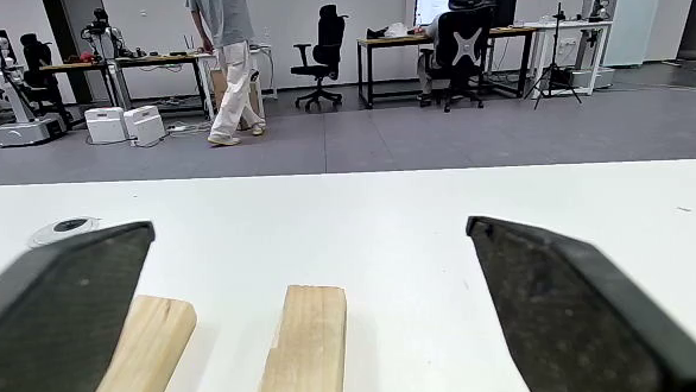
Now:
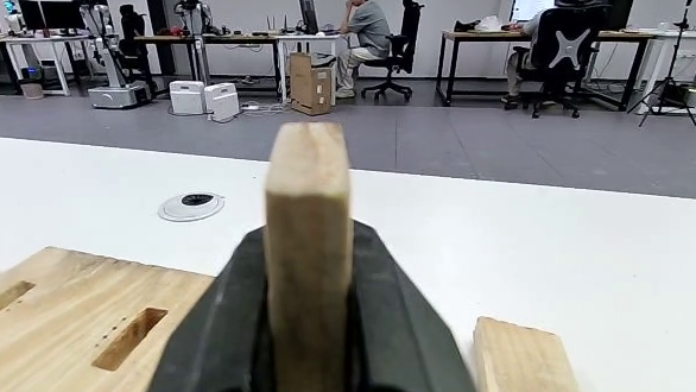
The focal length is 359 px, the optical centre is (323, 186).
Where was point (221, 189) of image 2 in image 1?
[99, 211]
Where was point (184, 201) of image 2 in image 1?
[57, 228]
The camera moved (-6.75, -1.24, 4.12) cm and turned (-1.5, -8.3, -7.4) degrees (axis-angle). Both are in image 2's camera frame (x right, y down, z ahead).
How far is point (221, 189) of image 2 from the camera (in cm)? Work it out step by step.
In image 1: (99, 211)
Lens distortion: small
With the camera's turn undone = (99, 211) rotated by (1.5, 8.3, 7.4) degrees = (165, 176)
Parallax in x = 165 − 221 = -56 px
Pixels from centre = 165 − 323 = -158 px
Depth = (focal length × move right − pixels from centre × move ahead) / parallax = (359 × (-6.75) − (-158) × 4.12) / (-56) = (-2423.25 − (-650.96)) / (-56) = -1772.29 / (-56) = 31.6 cm
